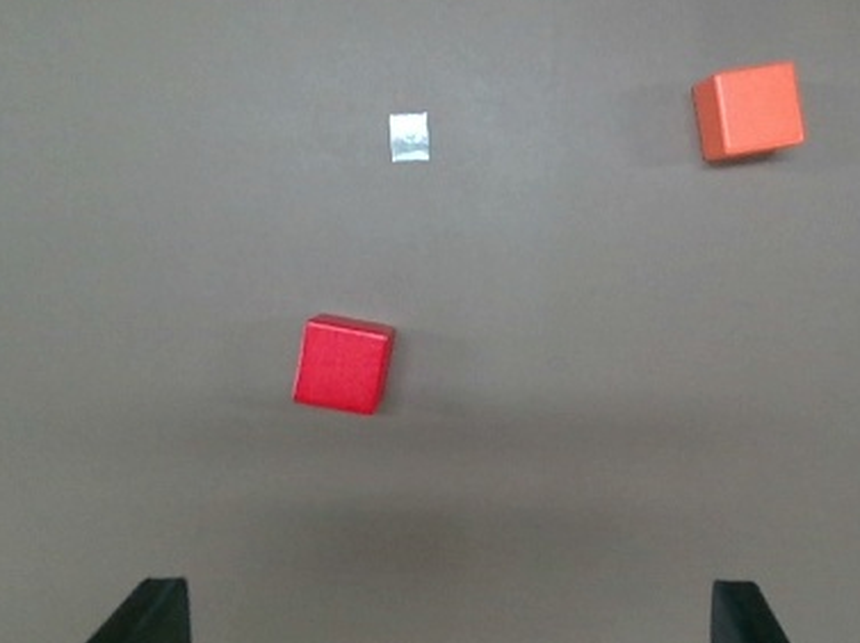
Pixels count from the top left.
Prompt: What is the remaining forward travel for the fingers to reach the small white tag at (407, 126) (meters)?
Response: 0.410 meters or so.

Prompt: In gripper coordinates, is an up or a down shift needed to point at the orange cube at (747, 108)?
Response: Shift up.

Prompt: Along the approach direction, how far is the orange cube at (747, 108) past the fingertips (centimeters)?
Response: 37.2 centimeters in the pointing direction.

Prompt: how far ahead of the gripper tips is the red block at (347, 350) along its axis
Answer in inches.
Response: 13.9 inches or so.

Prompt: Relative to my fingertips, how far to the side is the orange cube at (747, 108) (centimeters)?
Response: My estimate is 15.1 centimeters to the right.

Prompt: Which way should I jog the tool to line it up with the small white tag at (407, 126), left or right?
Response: Hmm, left.

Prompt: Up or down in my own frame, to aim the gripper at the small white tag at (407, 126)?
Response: Move the gripper up.

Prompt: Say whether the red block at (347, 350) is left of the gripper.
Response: yes

